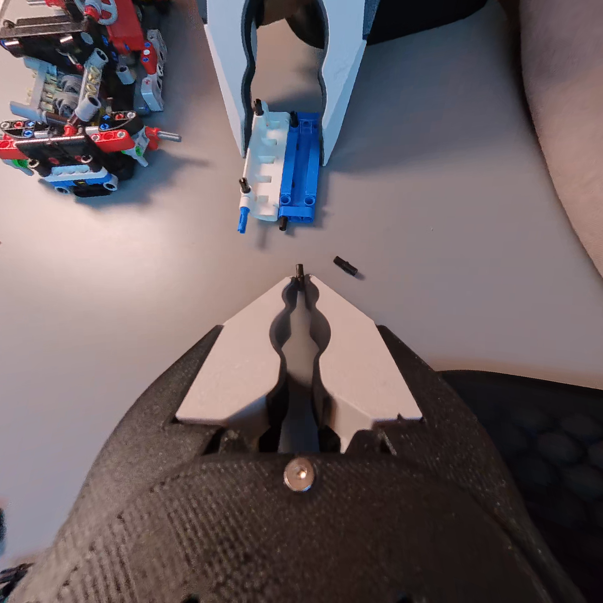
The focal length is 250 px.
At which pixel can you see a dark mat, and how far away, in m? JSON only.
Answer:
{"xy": [538, 457], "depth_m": 0.113}

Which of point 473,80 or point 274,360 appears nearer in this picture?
point 274,360

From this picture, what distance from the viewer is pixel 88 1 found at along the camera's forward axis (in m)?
0.157

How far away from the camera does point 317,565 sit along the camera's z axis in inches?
1.56

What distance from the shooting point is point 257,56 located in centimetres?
21.5

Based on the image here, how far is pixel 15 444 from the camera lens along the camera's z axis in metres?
0.135

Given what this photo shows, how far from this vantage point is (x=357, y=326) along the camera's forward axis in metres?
0.095

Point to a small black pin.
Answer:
(299, 273)

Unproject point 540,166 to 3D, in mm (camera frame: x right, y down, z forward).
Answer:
(170, -95, 179)

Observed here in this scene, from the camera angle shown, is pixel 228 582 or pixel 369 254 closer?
pixel 228 582

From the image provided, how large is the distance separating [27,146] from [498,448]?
298 millimetres

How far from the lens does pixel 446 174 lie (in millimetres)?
179

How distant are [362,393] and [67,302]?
186mm

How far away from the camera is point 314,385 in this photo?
0.138m

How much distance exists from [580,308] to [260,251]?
19.8 centimetres

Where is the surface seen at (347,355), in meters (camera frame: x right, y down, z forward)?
(0.015, 0.018, 0.083)

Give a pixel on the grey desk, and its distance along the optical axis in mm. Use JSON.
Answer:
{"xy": [457, 202], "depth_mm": 173}

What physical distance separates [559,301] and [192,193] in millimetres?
246

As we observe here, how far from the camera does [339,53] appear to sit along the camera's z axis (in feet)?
0.455

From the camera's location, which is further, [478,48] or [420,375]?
[478,48]
